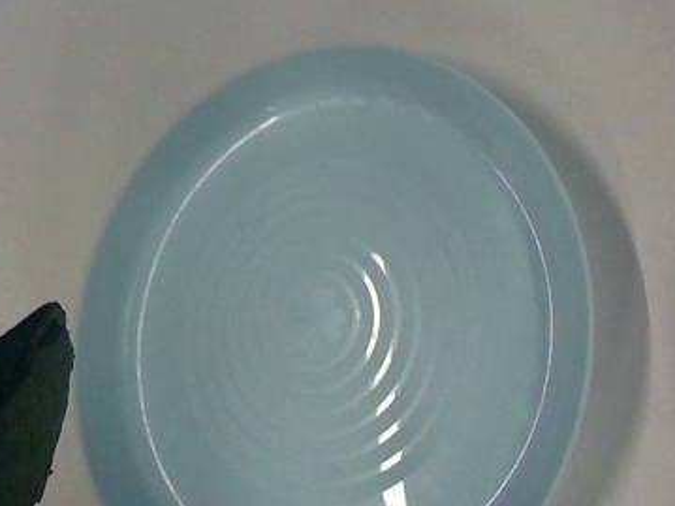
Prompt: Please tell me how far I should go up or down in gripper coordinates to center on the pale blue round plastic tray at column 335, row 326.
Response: 10.1 cm down

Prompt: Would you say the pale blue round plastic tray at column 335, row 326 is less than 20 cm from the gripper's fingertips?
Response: yes

